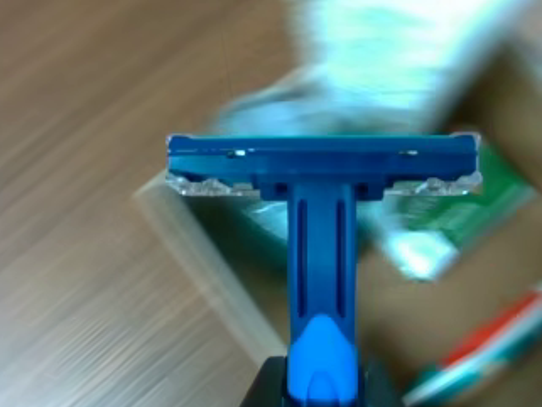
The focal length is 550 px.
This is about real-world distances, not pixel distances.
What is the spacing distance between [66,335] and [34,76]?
174 millimetres

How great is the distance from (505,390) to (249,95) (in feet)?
0.795

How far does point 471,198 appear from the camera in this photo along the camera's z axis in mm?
314

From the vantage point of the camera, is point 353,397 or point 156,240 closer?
point 353,397

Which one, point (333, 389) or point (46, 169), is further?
point (46, 169)

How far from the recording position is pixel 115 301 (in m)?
0.346

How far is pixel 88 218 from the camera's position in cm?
36.0

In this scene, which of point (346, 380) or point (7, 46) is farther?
point (7, 46)

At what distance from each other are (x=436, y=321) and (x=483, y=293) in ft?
0.111

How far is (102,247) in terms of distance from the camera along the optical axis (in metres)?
0.355

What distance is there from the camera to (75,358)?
34.2 centimetres

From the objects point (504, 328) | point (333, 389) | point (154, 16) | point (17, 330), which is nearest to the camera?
point (333, 389)

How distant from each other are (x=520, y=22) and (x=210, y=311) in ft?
0.925

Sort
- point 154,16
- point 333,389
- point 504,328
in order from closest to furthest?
1. point 333,389
2. point 504,328
3. point 154,16

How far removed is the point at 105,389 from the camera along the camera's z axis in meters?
0.336

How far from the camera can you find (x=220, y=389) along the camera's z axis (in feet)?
1.077

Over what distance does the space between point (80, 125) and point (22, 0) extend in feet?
0.351

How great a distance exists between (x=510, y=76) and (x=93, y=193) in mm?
260

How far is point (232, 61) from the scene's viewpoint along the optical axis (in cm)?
37.4

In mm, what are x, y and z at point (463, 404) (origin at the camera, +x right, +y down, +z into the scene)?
(111, 116, 308)

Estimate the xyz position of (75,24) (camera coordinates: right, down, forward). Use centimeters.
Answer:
(-13.4, -12.4, 39.2)

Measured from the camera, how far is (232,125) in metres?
0.356

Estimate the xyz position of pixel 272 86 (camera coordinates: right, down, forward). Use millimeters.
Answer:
(2, -78, 366)
